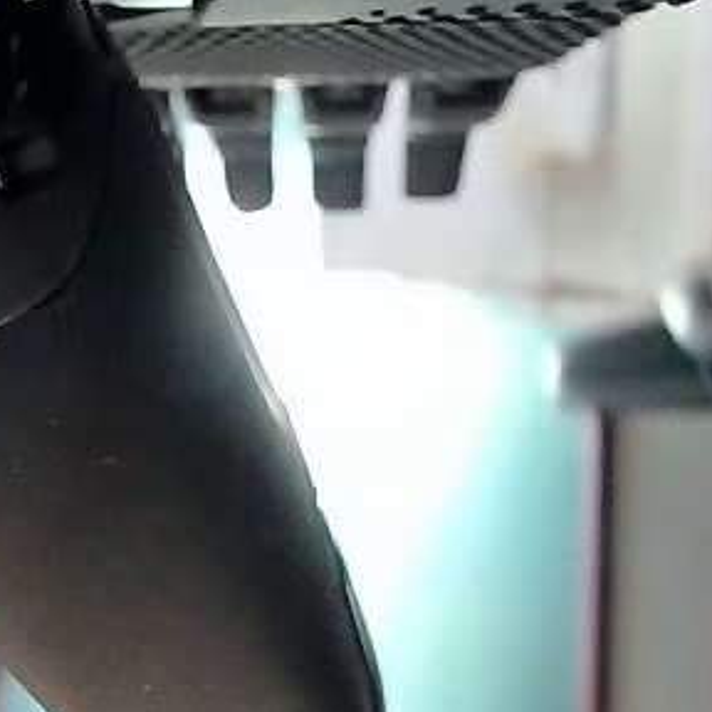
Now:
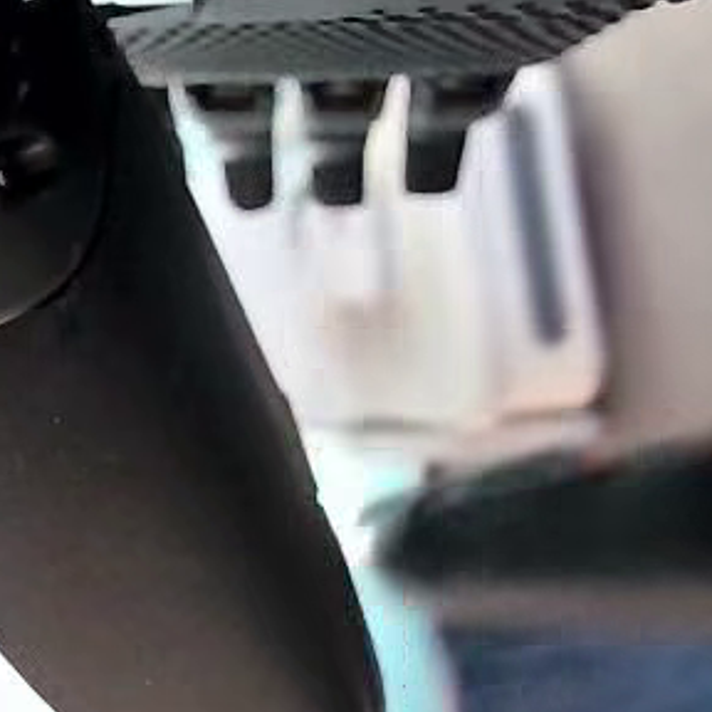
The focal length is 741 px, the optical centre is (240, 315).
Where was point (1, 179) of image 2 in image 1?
on the gripper
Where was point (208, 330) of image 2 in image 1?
on the gripper
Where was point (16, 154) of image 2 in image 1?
on the gripper
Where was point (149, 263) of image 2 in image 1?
on the gripper
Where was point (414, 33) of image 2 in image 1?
on the gripper
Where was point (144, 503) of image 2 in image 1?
on the gripper
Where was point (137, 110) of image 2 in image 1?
on the gripper
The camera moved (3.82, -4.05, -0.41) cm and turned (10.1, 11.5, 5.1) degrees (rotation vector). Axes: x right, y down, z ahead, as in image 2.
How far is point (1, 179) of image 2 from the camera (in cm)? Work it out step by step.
Same point in image 1: it moves with the camera, so can't triangulate
Estimated depth ~ 5.6 cm
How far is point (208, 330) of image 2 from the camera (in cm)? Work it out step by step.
Same point in image 1: it moves with the camera, so can't triangulate
Estimated depth ~ 6.7 cm
